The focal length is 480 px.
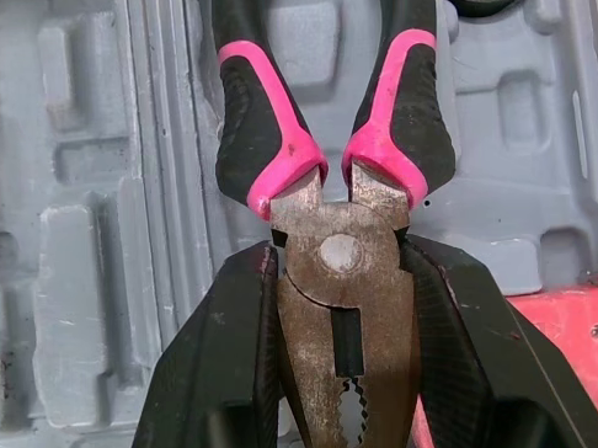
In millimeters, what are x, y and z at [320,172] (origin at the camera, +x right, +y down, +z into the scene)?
(4, -10, 94)

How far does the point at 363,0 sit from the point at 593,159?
0.080 meters

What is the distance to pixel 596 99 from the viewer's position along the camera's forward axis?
0.134 m

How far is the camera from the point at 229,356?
0.207 ft

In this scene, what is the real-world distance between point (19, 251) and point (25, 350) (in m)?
0.028

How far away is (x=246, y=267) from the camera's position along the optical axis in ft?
0.272

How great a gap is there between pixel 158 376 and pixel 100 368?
0.081 m

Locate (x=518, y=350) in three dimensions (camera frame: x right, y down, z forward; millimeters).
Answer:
(28, 16, 63)

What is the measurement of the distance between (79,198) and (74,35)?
0.050m

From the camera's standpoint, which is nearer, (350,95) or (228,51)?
(228,51)

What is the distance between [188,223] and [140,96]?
3.7cm

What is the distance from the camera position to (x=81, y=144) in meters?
0.141

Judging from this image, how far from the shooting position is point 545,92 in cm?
13.9

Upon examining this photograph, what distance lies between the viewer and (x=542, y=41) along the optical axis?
0.459ft

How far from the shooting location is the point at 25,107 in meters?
0.144

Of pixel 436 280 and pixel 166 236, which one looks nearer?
pixel 436 280

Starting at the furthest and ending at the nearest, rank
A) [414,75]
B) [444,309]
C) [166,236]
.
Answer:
[166,236] > [414,75] > [444,309]

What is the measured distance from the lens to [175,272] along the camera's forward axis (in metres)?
0.132

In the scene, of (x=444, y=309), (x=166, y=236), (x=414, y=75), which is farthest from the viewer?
(x=166, y=236)

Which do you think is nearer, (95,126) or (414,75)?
(414,75)

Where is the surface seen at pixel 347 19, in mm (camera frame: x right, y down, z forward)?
(14, -61, 142)

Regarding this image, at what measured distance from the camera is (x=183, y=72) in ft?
0.442

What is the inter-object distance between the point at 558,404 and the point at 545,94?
0.358 ft
